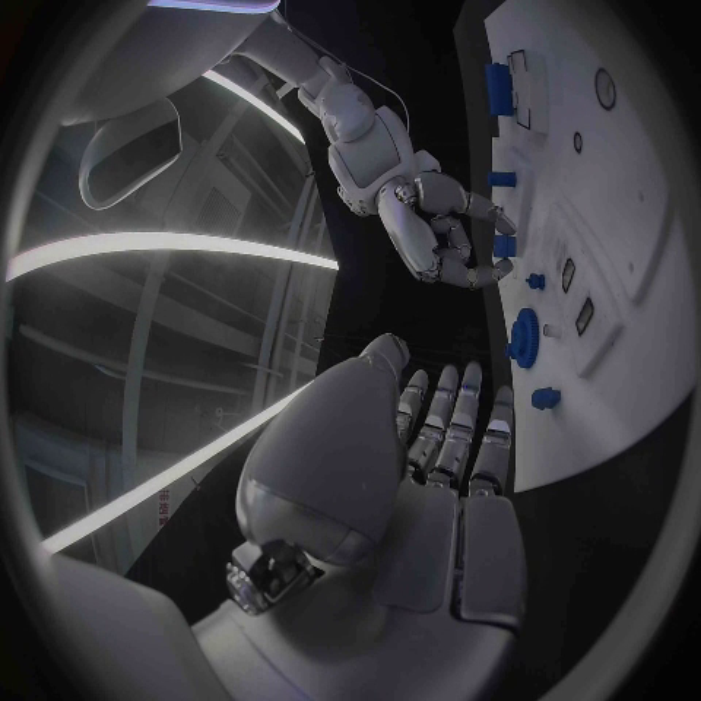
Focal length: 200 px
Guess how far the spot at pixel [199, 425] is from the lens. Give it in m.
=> 1.937
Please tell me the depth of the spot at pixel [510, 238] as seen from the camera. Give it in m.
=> 0.189
